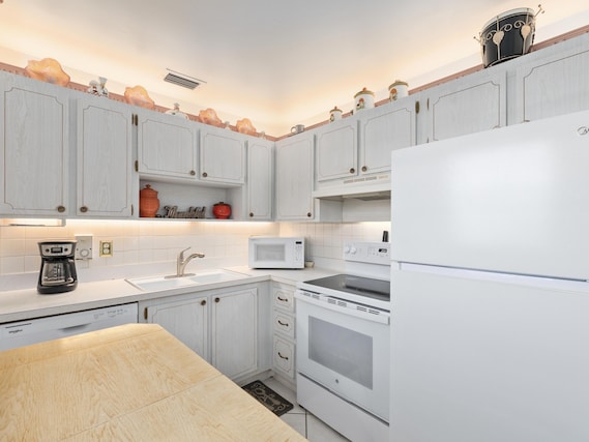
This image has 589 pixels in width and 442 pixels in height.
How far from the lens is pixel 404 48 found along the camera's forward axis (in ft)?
6.32

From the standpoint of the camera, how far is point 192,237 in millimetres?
2582

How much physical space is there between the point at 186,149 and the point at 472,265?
206 cm

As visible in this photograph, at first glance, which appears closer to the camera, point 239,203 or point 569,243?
point 569,243

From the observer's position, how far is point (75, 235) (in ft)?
6.49

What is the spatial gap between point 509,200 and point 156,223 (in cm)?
236

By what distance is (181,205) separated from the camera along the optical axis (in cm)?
254

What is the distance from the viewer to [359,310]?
5.30 ft

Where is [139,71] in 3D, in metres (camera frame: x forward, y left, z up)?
(2.16, 1.20, 1.15)

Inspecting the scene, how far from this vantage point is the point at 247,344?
2252mm

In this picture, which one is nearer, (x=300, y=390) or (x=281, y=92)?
(x=300, y=390)

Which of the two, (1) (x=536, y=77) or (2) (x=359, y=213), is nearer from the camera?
(1) (x=536, y=77)

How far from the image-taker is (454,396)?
1.14 meters

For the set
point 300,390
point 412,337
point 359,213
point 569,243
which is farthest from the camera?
point 359,213

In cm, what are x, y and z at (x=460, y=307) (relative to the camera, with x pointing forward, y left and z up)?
(112, -65, -34)

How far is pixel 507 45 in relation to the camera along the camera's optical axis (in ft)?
4.97

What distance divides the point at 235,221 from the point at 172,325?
1038mm

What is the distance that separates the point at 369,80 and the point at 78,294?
261 cm

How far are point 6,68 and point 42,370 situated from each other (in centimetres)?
218

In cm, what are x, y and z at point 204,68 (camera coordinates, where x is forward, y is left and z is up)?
(216, 69, 117)

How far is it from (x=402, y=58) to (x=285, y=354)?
7.84 ft

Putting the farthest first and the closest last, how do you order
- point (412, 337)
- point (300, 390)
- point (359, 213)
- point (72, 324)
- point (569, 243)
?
point (359, 213) → point (300, 390) → point (72, 324) → point (412, 337) → point (569, 243)

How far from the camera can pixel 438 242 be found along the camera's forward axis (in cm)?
119
